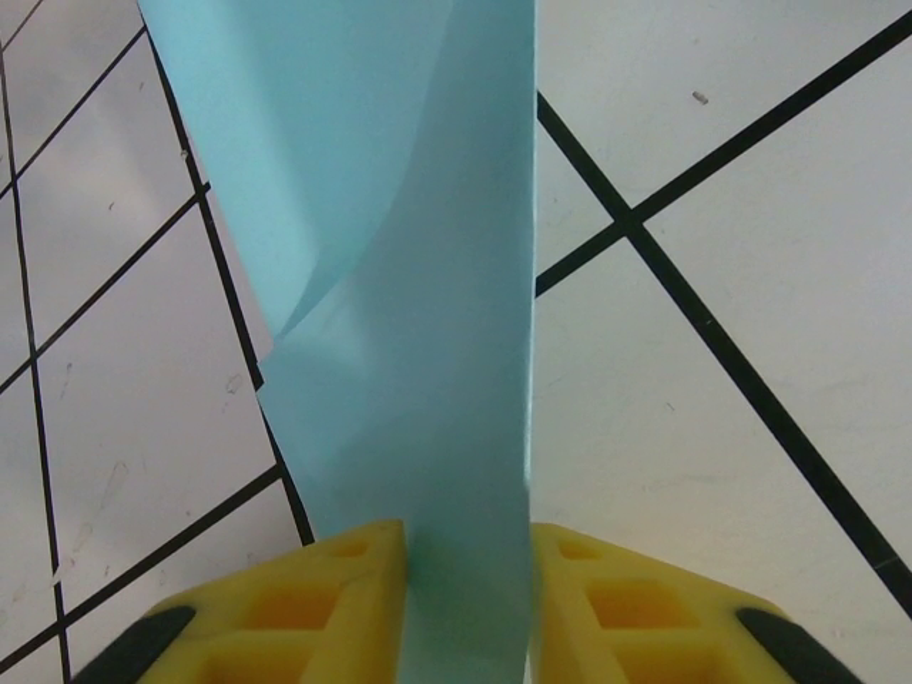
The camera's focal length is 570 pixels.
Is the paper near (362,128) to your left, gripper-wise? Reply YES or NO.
YES
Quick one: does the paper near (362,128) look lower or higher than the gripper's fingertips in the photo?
higher
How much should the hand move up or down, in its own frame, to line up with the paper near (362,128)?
up 58 millimetres
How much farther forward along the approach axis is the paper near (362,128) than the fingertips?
~85 millimetres
